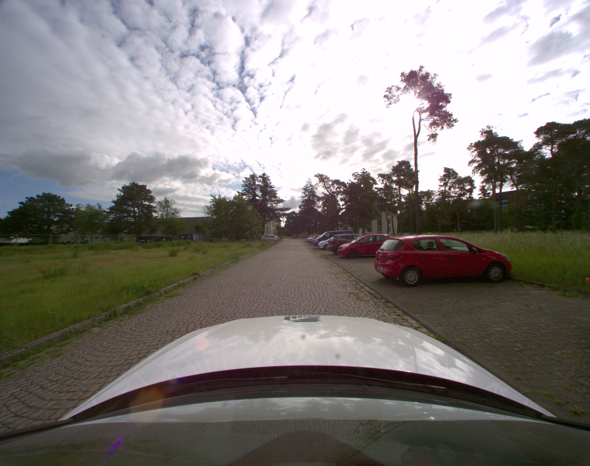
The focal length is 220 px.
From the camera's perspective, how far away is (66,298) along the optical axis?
4961mm

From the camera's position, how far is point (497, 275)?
6499 millimetres

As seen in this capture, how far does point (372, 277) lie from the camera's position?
7959mm

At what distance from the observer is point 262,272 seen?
8.95m

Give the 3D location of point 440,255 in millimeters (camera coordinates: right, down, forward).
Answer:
(4167, 687, 6490)

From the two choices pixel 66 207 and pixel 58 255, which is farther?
pixel 66 207

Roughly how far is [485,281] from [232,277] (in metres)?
8.20

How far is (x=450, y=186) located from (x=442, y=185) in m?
3.48

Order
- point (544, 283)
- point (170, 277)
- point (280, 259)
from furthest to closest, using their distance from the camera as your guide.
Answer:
1. point (280, 259)
2. point (170, 277)
3. point (544, 283)

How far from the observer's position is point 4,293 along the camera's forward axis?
609 cm

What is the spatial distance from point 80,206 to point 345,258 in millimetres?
95693

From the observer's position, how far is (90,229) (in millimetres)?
68196

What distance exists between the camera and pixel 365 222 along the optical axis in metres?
62.8

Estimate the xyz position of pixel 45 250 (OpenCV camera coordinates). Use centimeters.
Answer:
(-2340, 173, 2040)

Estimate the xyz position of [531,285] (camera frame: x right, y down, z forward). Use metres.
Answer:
(6.26, 1.44, 5.94)

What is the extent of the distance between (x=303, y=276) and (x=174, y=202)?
77915mm

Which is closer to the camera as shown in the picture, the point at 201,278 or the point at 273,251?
the point at 201,278

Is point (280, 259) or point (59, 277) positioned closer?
point (59, 277)

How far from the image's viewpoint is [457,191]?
2619 inches

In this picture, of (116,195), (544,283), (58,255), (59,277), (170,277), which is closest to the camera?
(544,283)

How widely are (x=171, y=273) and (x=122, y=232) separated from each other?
71.2 m

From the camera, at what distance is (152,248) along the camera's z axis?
26212 mm

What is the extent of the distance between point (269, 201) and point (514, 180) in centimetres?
5633
